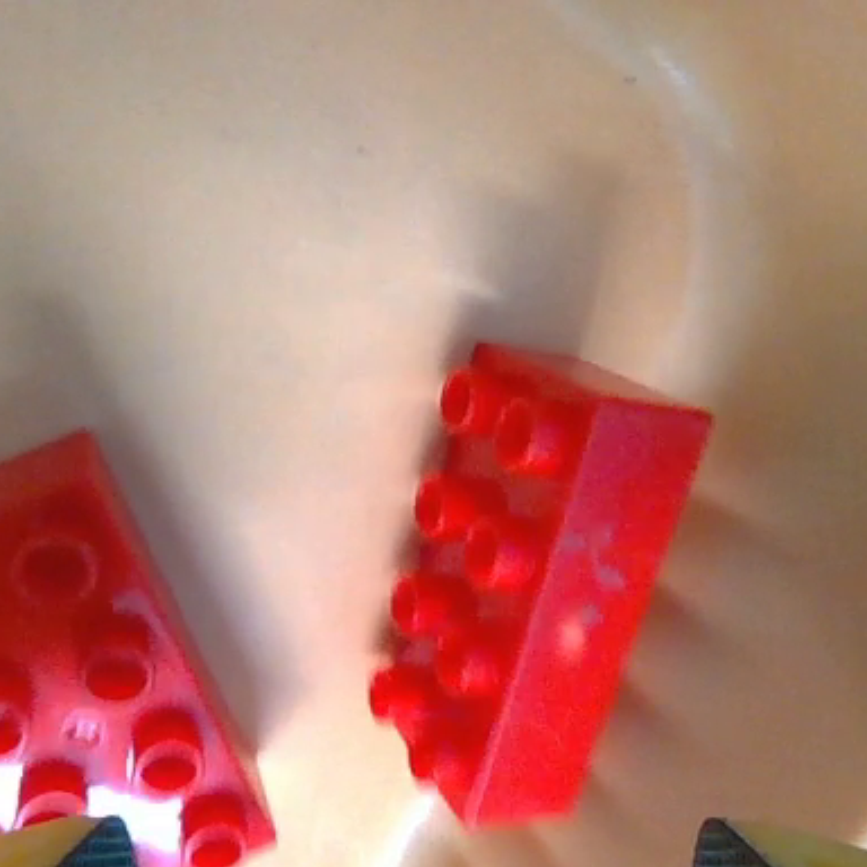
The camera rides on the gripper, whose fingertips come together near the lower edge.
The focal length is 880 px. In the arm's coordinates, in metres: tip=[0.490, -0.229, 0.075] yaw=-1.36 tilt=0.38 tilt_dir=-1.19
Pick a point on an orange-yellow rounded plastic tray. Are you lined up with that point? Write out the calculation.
Orange-yellow rounded plastic tray: at (244, 181)
Where the gripper would land: (292, 635)
Gap right in the image ≈ -0.003 m
Gap up in the image ≈ 0.066 m
Image right, in the arm's axes = (cos(yaw), sin(yaw)) = (cos(-1.36), sin(-1.36)) = (0.209, -0.978)
Image up, in the arm's axes = (-sin(yaw), cos(yaw)) = (0.978, 0.209)
Move = gap right · image right + gap up · image up = -0.003 · (0.209, -0.978) + 0.066 · (0.978, 0.209) = (0.064, 0.017) m
Target = tip + move = (0.490, -0.229) + (0.064, 0.017) = (0.554, -0.212) m
Distance to move = √(0.064² + 0.017²) = 0.066 m
Lined up (within 0.02 m)? 0.066 ≥ 0.02, so no
